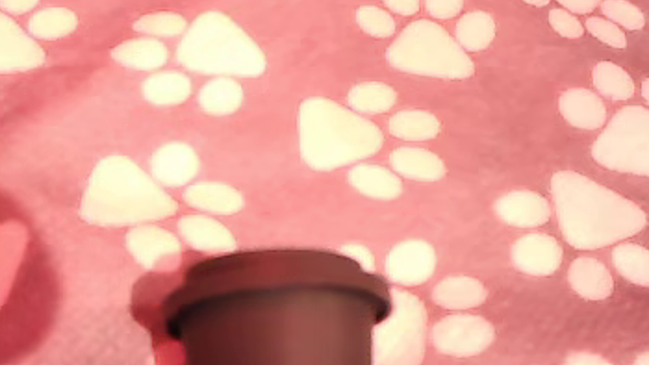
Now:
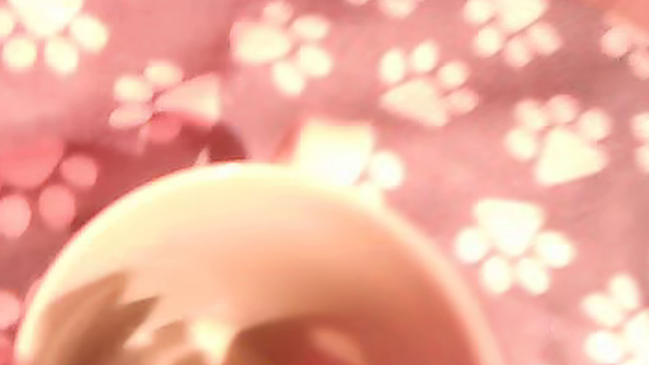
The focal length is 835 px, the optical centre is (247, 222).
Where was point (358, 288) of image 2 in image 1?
out of view
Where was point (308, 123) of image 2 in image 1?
out of view
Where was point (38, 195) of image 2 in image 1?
out of view
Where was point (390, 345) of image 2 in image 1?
out of view
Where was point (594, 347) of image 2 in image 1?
out of view
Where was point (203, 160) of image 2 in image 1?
out of view
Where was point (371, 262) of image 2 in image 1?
out of view
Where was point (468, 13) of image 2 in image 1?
out of view
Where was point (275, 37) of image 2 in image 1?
out of view
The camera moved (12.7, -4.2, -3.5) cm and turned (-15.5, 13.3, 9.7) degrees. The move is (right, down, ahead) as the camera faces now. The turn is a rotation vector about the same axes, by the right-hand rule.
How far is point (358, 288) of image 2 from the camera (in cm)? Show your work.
Same point in image 1: out of view, so can't triangulate
Depth by eye ~ 16.7 cm
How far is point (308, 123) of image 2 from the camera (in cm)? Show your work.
Same point in image 1: out of view, so can't triangulate
Depth by eye ~ 24.2 cm
